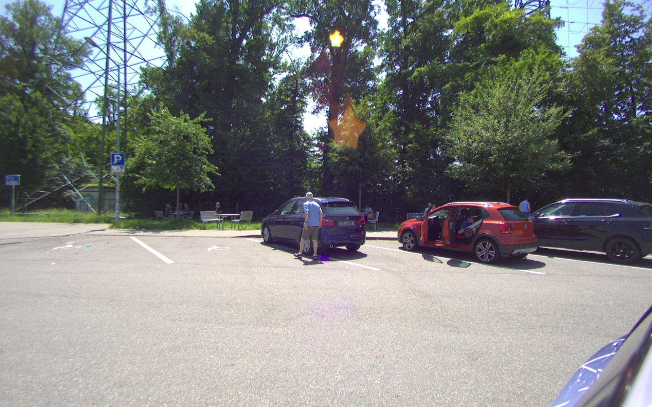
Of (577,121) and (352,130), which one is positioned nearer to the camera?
(352,130)

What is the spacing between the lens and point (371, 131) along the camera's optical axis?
1839cm

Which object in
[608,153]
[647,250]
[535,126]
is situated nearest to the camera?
[647,250]

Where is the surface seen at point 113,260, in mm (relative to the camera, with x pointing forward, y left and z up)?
(8052, 4981, -1412)

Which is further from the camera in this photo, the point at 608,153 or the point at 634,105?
the point at 634,105

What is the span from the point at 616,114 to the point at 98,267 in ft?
100

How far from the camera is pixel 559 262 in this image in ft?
27.4

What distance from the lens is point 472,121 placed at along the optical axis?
59.9 ft

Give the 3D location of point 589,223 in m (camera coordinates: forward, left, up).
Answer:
(8.96, -7.12, -0.60)

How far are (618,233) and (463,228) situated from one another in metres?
3.84

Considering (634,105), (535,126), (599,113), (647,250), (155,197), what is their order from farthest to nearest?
(155,197), (634,105), (599,113), (535,126), (647,250)

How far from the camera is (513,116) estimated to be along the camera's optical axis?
61.7 ft

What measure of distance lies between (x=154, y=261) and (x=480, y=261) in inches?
312

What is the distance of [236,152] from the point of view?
2636cm

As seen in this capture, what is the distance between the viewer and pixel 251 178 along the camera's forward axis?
85.3 ft

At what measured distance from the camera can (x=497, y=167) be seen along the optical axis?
1824 cm

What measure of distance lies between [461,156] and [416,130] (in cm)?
733

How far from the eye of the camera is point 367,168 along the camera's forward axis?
1796 cm

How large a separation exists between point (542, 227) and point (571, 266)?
2147 mm

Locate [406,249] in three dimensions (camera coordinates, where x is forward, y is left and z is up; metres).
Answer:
(10.24, -2.59, -1.47)

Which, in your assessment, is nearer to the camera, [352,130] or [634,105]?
[352,130]

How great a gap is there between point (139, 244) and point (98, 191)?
85.7 ft

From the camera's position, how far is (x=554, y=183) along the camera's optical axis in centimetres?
1767
